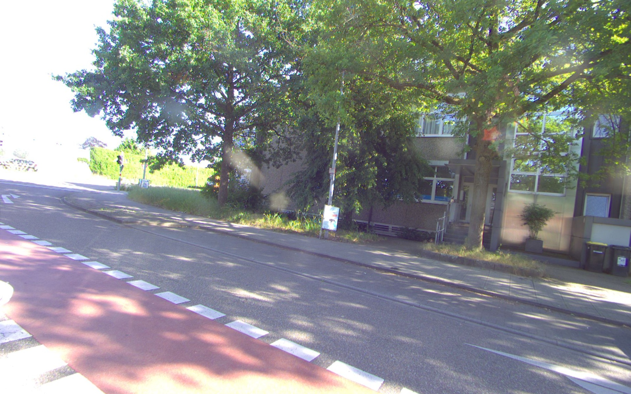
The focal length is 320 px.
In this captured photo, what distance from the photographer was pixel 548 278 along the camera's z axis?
29.8 ft

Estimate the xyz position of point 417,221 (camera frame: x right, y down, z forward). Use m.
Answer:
(5.99, 0.89, 19.24)

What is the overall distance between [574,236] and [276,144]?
1898 cm

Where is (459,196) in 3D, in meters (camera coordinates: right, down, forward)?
(7.98, -0.51, 18.09)

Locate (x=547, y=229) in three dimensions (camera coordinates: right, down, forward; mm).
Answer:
(11239, 1088, 15822)

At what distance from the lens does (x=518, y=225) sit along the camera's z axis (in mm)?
16540

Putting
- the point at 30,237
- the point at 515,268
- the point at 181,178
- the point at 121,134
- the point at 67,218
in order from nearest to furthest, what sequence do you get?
1. the point at 30,237
2. the point at 515,268
3. the point at 67,218
4. the point at 121,134
5. the point at 181,178

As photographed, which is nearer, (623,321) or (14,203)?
(623,321)

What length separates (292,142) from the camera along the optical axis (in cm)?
2154

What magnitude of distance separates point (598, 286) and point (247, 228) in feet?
37.0

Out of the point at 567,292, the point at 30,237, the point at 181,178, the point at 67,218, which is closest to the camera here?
the point at 30,237

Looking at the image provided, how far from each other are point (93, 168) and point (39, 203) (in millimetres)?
54904

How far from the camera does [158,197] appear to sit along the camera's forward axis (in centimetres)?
1794

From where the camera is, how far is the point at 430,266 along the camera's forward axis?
910cm

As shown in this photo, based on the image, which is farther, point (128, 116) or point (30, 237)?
point (128, 116)

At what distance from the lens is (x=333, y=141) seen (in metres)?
13.5

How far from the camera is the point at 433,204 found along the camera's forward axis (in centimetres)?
1880

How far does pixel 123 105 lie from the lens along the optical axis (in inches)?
498

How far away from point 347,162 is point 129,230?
337 inches

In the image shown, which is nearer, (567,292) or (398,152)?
(567,292)

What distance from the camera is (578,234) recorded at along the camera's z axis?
15177mm

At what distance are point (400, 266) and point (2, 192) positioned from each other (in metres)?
20.0

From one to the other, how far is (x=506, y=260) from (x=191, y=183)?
256ft
